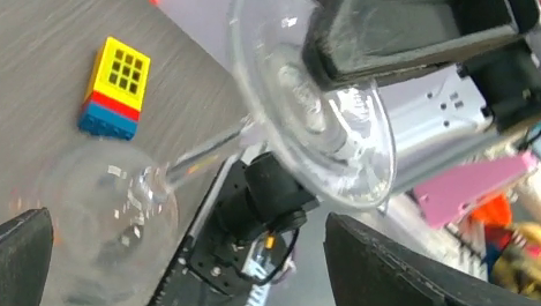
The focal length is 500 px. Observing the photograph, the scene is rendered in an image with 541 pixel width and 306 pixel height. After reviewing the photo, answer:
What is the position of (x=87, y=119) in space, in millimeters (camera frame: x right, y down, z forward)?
(-214, -39, 558)

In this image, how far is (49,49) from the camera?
59.5 cm

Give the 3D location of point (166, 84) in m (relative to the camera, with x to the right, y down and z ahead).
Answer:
(-0.152, -0.099, 0.711)

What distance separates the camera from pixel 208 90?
0.766 metres

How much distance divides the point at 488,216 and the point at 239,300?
0.753 meters

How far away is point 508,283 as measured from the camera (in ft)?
4.141

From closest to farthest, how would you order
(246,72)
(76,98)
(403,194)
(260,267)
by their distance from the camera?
(246,72) < (76,98) < (260,267) < (403,194)

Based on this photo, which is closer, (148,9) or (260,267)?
(260,267)

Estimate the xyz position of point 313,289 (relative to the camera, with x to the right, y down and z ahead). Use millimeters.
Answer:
(56, 189, 706)

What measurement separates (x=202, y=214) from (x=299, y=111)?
509 millimetres

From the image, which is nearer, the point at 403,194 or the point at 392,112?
the point at 392,112

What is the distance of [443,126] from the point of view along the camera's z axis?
539 millimetres

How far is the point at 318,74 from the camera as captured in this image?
145 mm

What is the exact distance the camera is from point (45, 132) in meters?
0.534

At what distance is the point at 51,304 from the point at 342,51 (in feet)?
1.370

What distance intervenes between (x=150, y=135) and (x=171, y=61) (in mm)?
155

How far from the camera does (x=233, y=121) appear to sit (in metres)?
0.770

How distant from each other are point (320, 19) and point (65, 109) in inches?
19.36

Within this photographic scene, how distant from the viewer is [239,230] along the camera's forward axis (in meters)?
0.619

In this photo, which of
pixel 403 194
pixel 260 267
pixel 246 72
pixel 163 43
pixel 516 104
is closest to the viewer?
pixel 246 72

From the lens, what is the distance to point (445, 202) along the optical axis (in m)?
1.002

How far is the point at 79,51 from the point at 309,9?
1.795ft

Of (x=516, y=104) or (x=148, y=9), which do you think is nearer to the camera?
(x=516, y=104)
